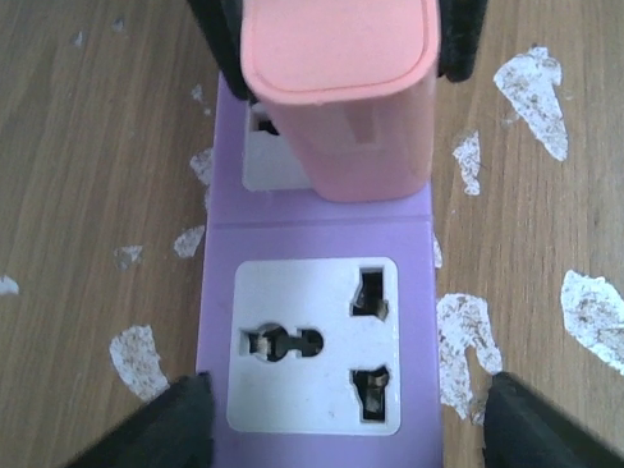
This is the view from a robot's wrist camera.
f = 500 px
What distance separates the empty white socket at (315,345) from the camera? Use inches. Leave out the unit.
3.9

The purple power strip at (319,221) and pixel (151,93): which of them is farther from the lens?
pixel (151,93)

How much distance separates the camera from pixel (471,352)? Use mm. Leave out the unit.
121

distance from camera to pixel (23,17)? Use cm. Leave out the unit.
18.1

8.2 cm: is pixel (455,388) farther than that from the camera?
yep

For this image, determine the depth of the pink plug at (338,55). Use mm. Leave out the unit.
67

